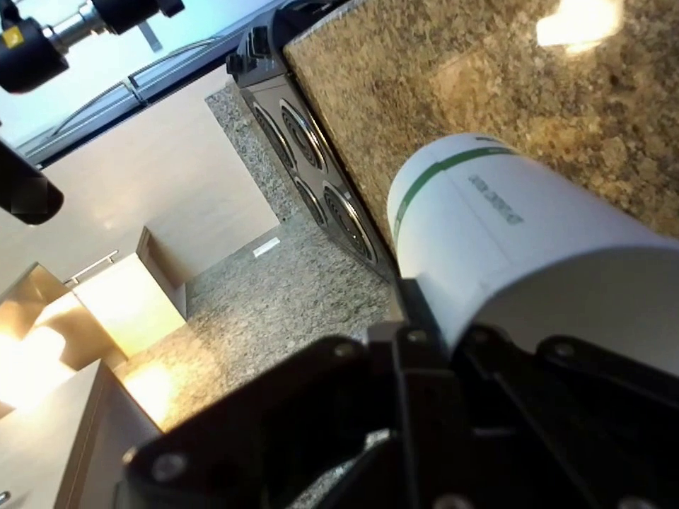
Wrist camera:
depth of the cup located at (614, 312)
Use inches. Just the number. 7.0
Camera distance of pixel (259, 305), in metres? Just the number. 1.741
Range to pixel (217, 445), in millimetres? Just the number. 89
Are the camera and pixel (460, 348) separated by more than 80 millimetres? yes
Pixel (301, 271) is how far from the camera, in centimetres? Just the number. 182.2
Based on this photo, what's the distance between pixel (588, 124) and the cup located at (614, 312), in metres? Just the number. 0.213
